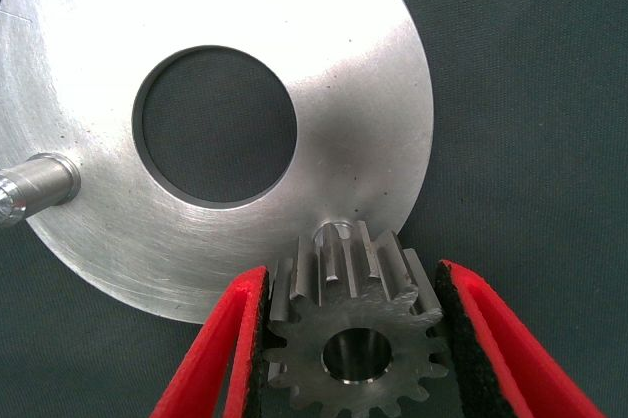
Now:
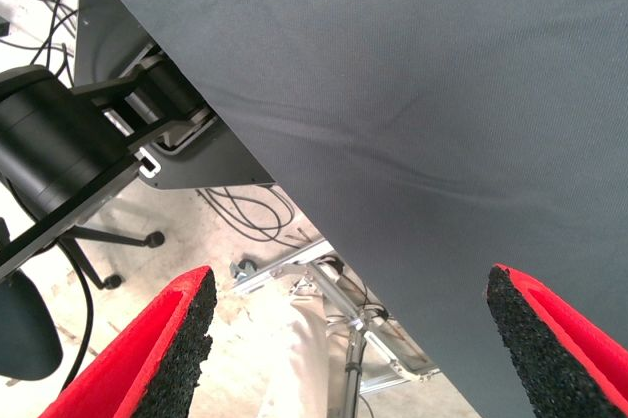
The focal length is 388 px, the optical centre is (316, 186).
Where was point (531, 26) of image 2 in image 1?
out of view
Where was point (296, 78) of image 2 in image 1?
out of view
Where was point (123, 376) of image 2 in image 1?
on the gripper
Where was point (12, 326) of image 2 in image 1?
out of view
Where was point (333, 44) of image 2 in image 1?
out of view
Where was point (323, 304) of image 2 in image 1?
out of view
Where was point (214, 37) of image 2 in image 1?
out of view
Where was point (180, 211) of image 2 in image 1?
out of view
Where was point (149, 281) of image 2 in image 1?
out of view
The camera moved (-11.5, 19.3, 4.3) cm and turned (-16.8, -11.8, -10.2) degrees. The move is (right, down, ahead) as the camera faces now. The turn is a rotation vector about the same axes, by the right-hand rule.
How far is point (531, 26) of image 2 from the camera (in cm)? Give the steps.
Same point in image 1: out of view, so can't triangulate
Depth ~ 17.9 cm
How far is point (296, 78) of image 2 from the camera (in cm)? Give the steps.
Same point in image 1: out of view, so can't triangulate
Depth ~ 21.4 cm
